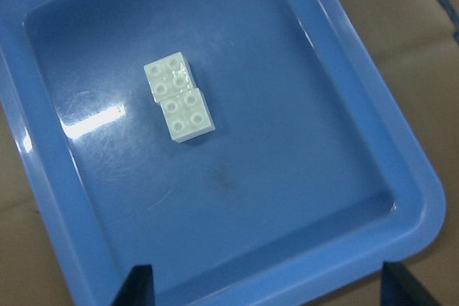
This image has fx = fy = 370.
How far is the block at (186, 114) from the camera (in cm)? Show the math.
True size ≈ 3.6 cm
Opposite edges: (179, 94), (194, 136)
Size in the image = √((194 − 179)² + (136 − 94)²) = 45 px
Depth = focal length × true size / size in the image = 370 × 3.6 / 45 = 29.6 cm
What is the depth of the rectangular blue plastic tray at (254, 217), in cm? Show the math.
True size ≈ 27.5 cm
Opposite edges: (31, 182), (366, 53)
Size in the image = √((366 − 31)² + (182 − 53)²) = 359 px
Depth = focal length × true size / size in the image = 370 × 27.5 / 359 = 28.3 cm
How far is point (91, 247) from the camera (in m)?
0.30
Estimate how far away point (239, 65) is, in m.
0.32
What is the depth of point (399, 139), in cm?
27.7
